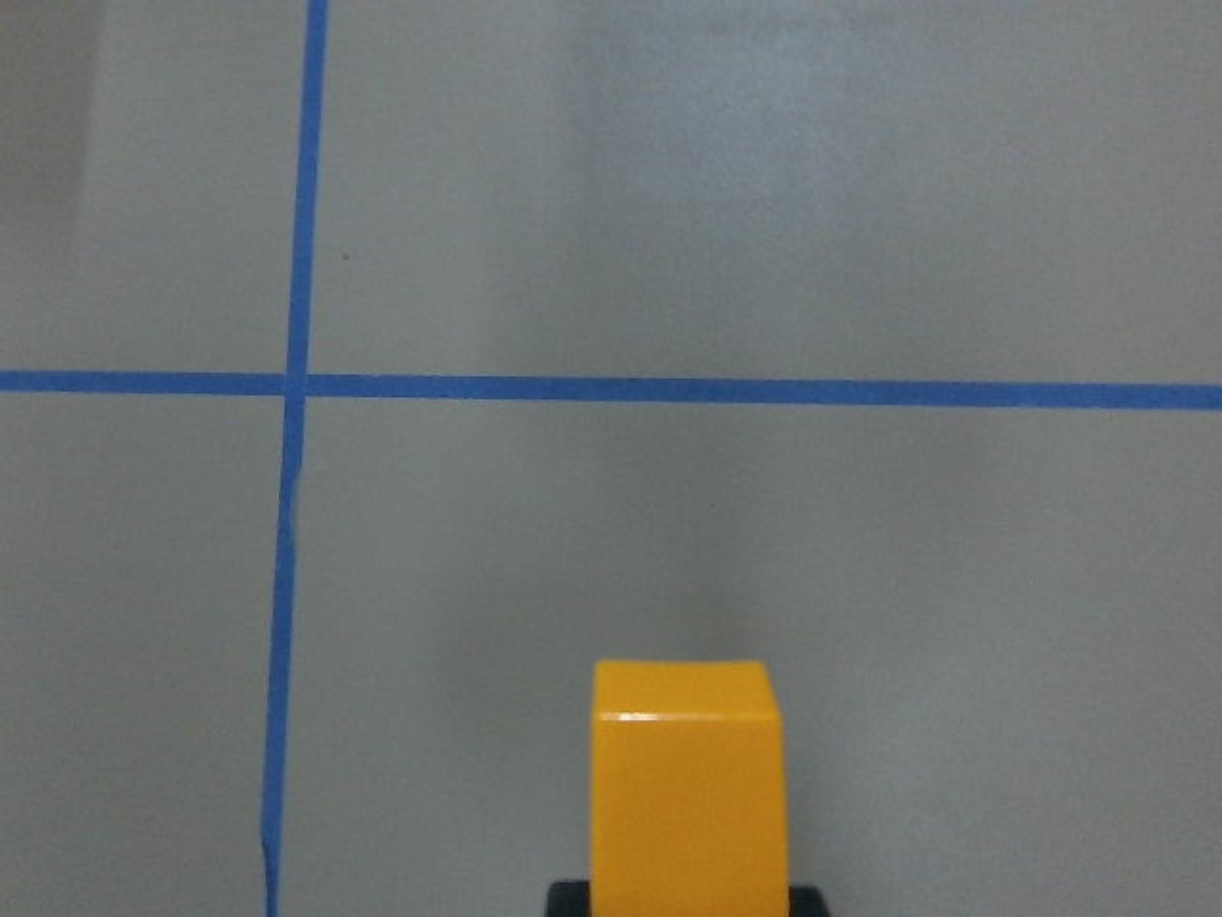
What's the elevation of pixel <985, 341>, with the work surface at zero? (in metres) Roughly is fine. 0.00
